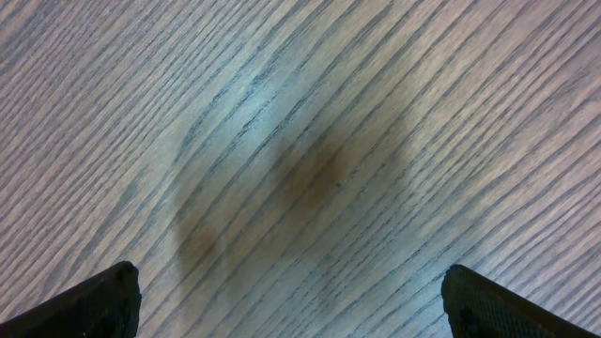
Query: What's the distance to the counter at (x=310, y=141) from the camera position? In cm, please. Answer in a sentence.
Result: I'd estimate 14.5 centimetres.
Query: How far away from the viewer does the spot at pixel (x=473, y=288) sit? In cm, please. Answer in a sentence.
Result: That's 8.0 centimetres.
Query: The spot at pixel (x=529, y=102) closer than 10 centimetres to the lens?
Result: No
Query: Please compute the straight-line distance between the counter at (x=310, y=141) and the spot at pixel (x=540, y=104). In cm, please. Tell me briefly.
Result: About 11.0 centimetres, straight-line.
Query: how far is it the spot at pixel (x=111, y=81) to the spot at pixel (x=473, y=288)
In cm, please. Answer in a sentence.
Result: The distance is about 16.6 centimetres.
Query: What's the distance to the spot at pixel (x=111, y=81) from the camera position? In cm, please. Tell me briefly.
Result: About 14.3 centimetres.
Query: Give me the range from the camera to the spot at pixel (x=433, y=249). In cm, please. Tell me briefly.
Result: Somewhere near 15.1 centimetres.
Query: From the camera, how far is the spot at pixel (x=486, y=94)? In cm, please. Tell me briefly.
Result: Close to 14.2 centimetres.
